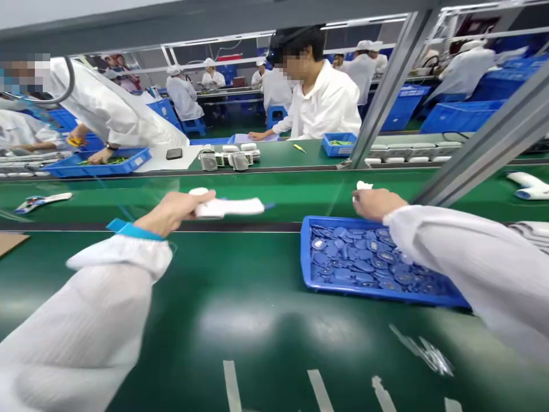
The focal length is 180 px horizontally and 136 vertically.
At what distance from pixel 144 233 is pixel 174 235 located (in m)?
0.20

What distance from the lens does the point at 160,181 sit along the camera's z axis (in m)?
1.05

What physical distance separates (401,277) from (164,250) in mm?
386

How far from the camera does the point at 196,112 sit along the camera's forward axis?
116.22 inches

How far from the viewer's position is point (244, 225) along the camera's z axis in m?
0.62

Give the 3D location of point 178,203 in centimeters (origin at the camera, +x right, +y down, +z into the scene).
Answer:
(-15.9, -0.7, 27.6)

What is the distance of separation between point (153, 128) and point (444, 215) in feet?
4.02

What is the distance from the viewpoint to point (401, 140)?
4.352 ft

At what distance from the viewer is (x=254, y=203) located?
376 mm

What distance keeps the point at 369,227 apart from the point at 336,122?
0.88 meters

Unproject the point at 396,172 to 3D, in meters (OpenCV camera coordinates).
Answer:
(0.463, -0.174, 0.739)

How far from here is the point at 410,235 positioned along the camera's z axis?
248mm

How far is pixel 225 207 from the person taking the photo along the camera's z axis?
350mm

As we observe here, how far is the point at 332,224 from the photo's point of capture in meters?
0.40

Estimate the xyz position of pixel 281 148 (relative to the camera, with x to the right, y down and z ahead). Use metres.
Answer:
(0.051, -0.672, 1.570)

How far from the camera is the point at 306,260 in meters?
0.32
